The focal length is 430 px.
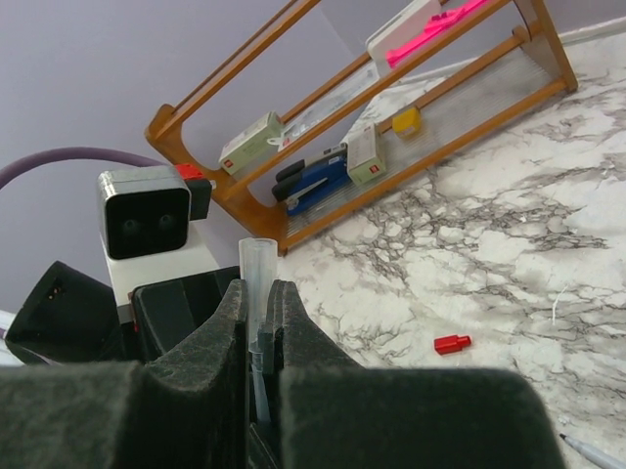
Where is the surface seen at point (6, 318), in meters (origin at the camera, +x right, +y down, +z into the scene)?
(-0.249, 0.068, 0.325)

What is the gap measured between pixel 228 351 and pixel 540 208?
46.9 cm

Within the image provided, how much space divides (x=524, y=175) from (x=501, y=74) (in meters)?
0.240

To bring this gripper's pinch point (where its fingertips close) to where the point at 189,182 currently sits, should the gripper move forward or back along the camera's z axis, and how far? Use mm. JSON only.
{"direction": "forward", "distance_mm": 70}

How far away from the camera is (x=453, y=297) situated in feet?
1.538

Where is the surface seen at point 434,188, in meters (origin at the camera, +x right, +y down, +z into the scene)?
(0.168, -0.065, 0.603)

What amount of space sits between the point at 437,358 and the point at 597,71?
16.33 inches

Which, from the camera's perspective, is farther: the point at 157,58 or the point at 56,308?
the point at 157,58

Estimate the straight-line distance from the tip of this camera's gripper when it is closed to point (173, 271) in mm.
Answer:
86

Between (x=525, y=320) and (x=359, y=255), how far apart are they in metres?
0.256

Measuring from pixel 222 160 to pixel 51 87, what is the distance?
28.4cm

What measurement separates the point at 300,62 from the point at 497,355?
69.3cm

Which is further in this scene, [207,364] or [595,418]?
[595,418]

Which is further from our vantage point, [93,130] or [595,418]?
[93,130]

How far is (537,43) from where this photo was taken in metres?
0.558

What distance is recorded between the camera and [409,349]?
1.512 feet

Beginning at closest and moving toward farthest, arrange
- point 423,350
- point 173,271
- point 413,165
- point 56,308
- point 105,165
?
point 173,271 < point 56,308 < point 423,350 < point 413,165 < point 105,165

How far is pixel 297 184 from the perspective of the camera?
2.489 ft

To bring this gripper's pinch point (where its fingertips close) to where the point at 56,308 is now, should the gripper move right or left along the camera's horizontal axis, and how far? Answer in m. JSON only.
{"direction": "left", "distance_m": 0.143}

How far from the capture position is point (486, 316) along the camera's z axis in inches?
16.87

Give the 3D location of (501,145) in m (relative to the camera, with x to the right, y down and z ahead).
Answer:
(0.246, -0.117, 0.572)

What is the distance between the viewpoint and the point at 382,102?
875 mm

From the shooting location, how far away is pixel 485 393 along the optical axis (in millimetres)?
34

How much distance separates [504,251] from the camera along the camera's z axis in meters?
0.464

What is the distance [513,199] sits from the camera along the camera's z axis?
502 mm

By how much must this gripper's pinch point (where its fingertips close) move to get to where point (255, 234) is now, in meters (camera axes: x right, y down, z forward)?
(-0.080, -0.020, 0.559)

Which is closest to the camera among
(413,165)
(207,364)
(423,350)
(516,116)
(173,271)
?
(207,364)
